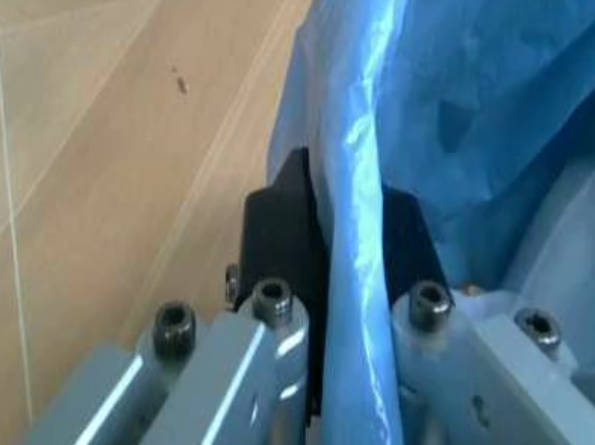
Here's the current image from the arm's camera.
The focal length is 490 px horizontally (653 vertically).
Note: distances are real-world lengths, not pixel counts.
Distance (point (55, 191), point (12, 49)): 16.4 centimetres
farther from lens, point (188, 93) or point (2, 238): point (188, 93)
point (135, 52) to point (41, 380) depth separation: 14.9 centimetres
